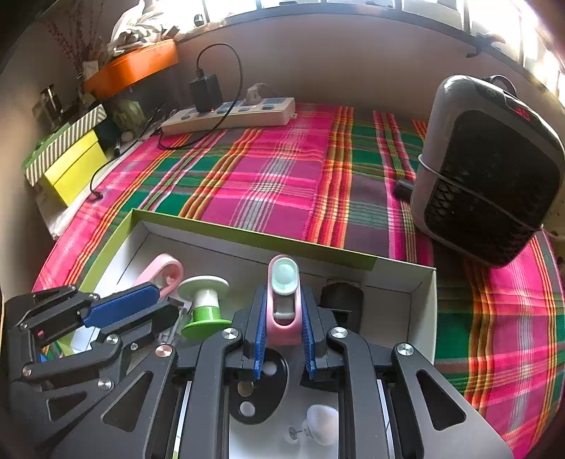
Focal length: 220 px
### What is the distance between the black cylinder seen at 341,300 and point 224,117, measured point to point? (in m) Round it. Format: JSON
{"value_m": 0.31}

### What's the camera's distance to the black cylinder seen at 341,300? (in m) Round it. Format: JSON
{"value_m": 0.11}

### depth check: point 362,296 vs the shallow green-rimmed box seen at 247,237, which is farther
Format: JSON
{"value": "shallow green-rimmed box seen at 247,237"}

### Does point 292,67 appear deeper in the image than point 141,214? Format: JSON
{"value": true}

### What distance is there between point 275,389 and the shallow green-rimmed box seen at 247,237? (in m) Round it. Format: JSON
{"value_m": 0.09}

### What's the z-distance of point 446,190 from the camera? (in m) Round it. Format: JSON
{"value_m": 0.11}

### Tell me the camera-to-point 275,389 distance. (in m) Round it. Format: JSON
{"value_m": 0.09}

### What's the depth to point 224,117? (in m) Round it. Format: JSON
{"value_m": 0.30}

